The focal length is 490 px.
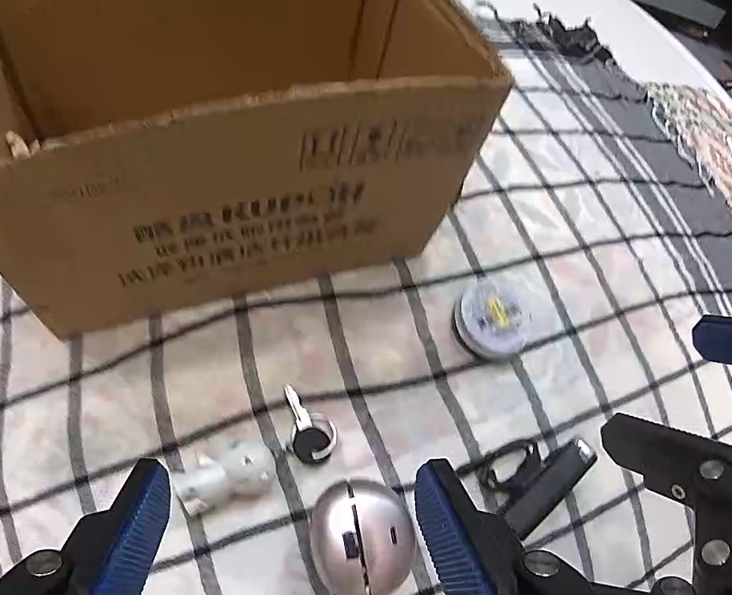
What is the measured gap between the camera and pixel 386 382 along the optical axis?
27.7 cm

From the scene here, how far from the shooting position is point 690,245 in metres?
0.399

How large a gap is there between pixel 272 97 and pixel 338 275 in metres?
0.158

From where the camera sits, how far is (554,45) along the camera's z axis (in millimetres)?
516

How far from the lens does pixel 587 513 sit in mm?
263

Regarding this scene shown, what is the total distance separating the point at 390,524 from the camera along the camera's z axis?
8.46 inches

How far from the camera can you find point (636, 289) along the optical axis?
353mm

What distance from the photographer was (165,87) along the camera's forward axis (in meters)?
0.283

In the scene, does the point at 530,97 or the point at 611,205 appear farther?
the point at 530,97

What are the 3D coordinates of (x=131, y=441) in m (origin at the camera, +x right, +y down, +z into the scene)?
(-0.123, 0.076, 0.232)

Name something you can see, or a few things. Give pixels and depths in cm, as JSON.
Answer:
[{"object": "round tin", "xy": [490, 321], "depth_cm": 28.8}, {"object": "silver dome", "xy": [362, 549], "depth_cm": 20.5}, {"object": "open cardboard box", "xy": [218, 201], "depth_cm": 19.3}, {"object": "strap", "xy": [546, 481], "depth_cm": 24.1}]

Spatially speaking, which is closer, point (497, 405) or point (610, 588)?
point (610, 588)

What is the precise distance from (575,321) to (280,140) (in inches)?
9.63

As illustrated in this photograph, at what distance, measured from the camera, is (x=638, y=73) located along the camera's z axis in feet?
1.810

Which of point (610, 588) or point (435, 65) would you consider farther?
point (435, 65)

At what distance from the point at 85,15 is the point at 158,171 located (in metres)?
0.146

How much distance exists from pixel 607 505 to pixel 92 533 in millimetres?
298

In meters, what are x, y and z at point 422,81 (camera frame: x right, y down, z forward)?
(0.023, -0.081, 0.173)
